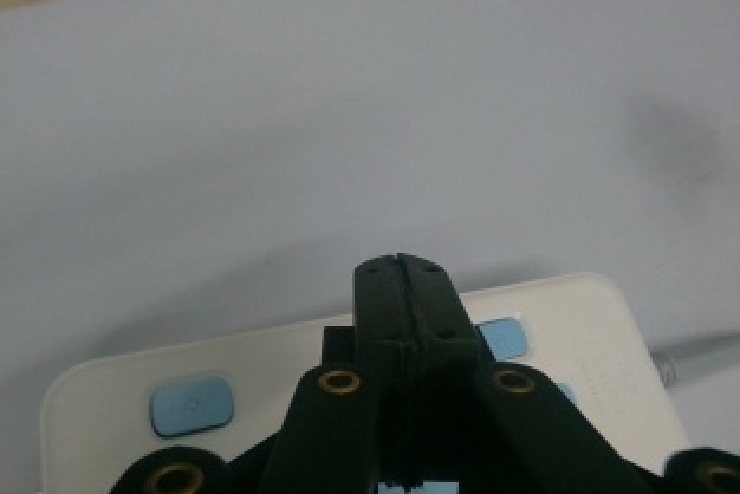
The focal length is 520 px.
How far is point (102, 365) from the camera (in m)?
0.119
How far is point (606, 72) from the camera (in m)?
0.248
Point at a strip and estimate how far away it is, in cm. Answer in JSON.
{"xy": [578, 336], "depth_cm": 15.2}
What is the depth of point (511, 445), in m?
0.061
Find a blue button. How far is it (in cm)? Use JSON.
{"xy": [192, 405], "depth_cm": 11.9}
